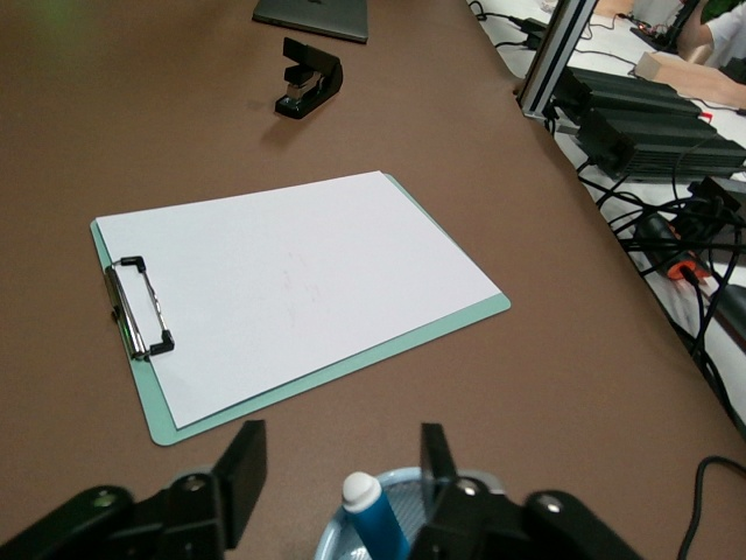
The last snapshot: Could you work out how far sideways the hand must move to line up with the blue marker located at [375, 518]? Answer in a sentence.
Relative to the jaws, the side-to-side position of the blue marker located at [375, 518] is 0.4 inches to the right.
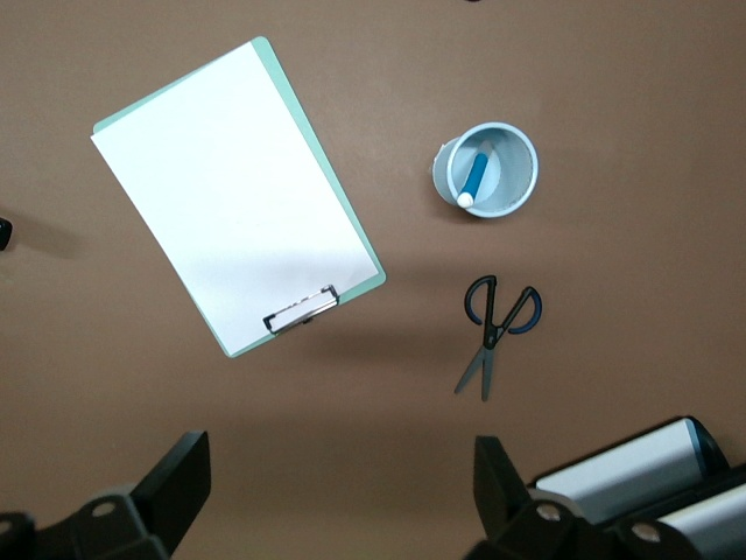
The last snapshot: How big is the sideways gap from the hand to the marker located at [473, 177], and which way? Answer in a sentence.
With respect to the gripper tips, the lateral displacement of the marker located at [473, 177] is 4.4 inches to the right.
